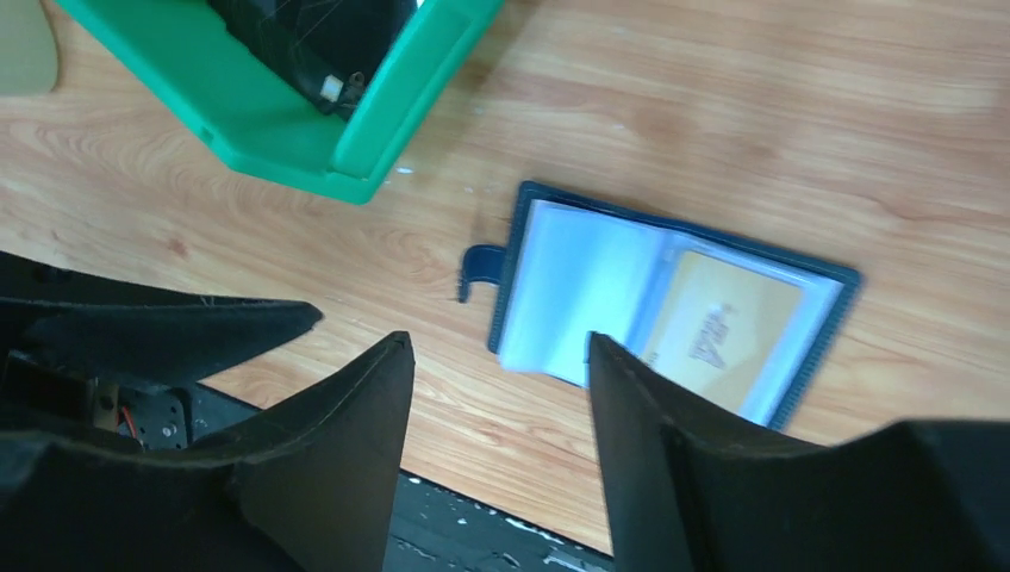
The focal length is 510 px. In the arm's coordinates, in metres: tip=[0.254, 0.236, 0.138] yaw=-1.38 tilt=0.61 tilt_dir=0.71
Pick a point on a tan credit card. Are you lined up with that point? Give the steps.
Tan credit card: at (727, 310)
Spot straight below the gripper: (564, 246)
Error right in the image ≈ 0.076 m
Error up in the image ≈ -0.026 m
Image right, in the arm's axes = (cos(yaw), sin(yaw)) = (cos(-1.38), sin(-1.38)) = (0.190, -0.982)
Image up, in the arm's axes = (-sin(yaw), cos(yaw)) = (0.982, 0.190)
Move = error right · image right + error up · image up = 0.076 · (0.190, -0.982) + (-0.026) · (0.982, 0.190) = (-0.011, -0.080) m
New position = tip + move = (0.254, 0.236) + (-0.011, -0.080) = (0.243, 0.156) m
Length of the move = √((-0.011)² + (-0.080)²) = 0.081 m
Lined up (within 0.02 m)? 0.081 ≥ 0.02, so no
